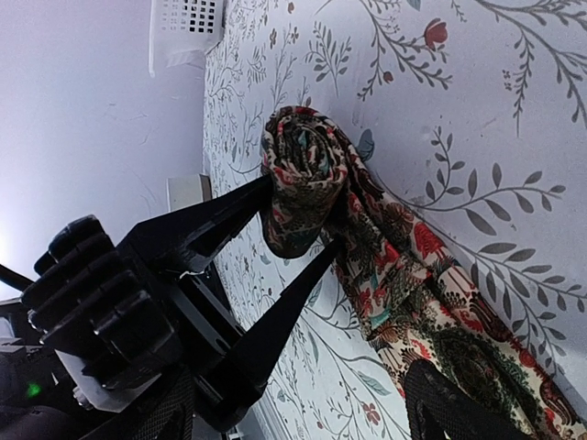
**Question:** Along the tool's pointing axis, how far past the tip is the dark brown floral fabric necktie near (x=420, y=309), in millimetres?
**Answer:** 15 millimetres

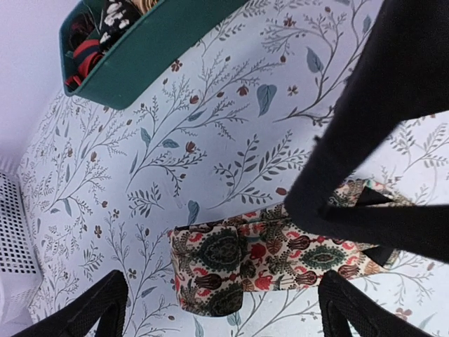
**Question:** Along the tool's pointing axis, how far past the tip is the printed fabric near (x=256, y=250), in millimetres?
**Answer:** 79 millimetres

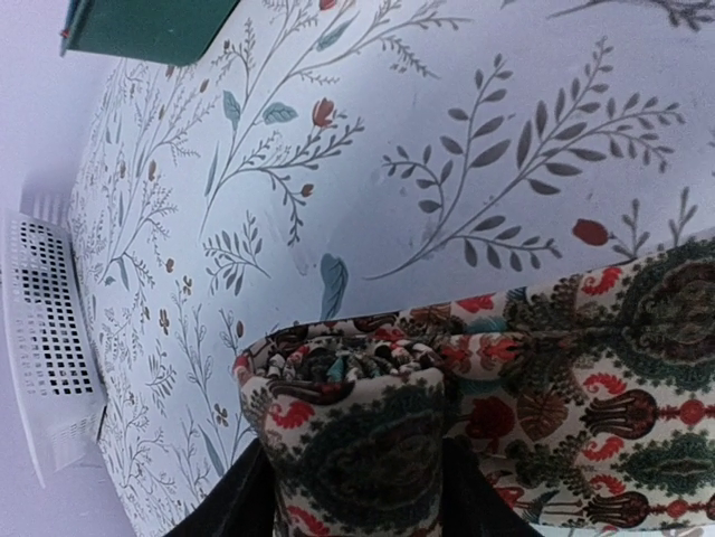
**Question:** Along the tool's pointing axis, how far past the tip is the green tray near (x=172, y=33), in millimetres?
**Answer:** 141 millimetres

